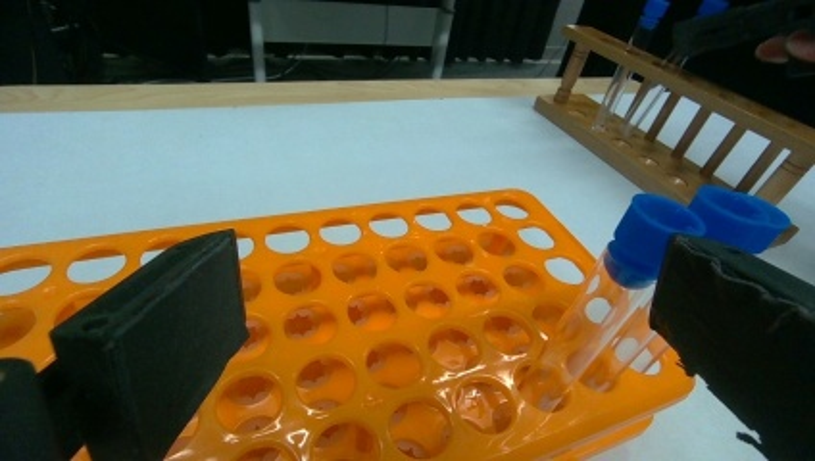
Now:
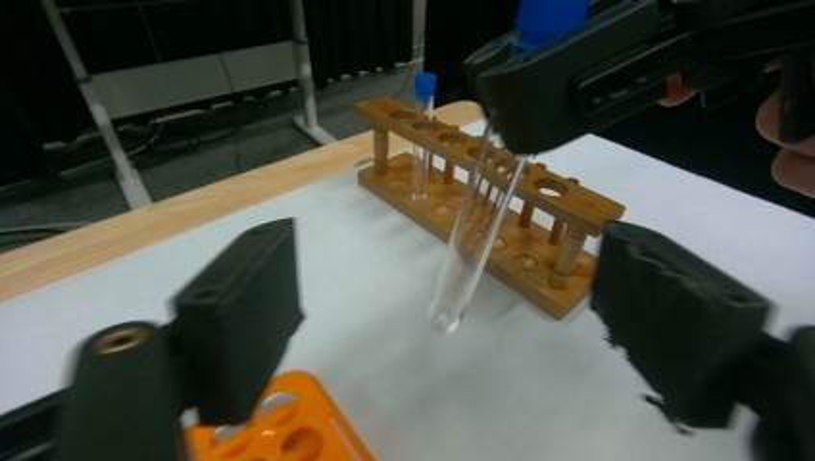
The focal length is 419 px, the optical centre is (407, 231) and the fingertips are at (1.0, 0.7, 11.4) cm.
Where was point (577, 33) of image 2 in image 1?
out of view
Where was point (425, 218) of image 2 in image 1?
[604, 145]
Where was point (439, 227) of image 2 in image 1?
[617, 155]
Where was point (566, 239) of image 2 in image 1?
[776, 176]
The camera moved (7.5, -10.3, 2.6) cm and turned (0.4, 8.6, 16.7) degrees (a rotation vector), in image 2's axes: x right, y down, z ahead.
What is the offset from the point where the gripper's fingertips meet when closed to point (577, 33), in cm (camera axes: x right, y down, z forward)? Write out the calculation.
Match in image 1: out of view, so can't triangulate
Estimated depth: about 9.4 cm
Right of the camera = (x - centre x) * depth / focal length = (577 - 407) * 9.4 / 419 = 3.8 cm
Down from the camera = (y - centre y) * depth / focal length = (33 - 231) * 9.4 / 419 = -4.4 cm
From the fingertips = (right, down, depth) - fingertips = (3.8, -4.4, 9.4) - (1.0, 0.7, 11.4) = (2.8, -5.1, -2.0) cm
Between the fingers? no
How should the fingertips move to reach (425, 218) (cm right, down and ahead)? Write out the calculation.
Match in image 1: (604, 145)
Lens distortion: small
Without the rotation = (604, 145) rotated by (-0.4, -8.6, -16.7) degrees = (502, 111)
Parallax in y = 111 - 218 = -107 px
Pixels from centre = 111 - 231 = -120 px
Depth = (focal length * move down - pixels from centre * move ahead) / parallax = (419 * (-10.3) - (-120) * 2.6) / (-107) = (-4315.7 - (-312)) / (-107) = -4003.7 / (-107) = 37.4 cm
Right of the camera = (x - centre x) * depth / focal length = (425 - 407) * 37.4 / 419 = 1.6 cm
Down from the camera = (y - centre y) * depth / focal length = (218 - 231) * 37.4 / 419 = -1.2 cm
From the fingertips = (right, down, depth) - fingertips = (1.6, -1.2, 37.4) - (1.0, 0.7, 11.4) = (0.6, -1.9, 26.0) cm
Between the fingers? no
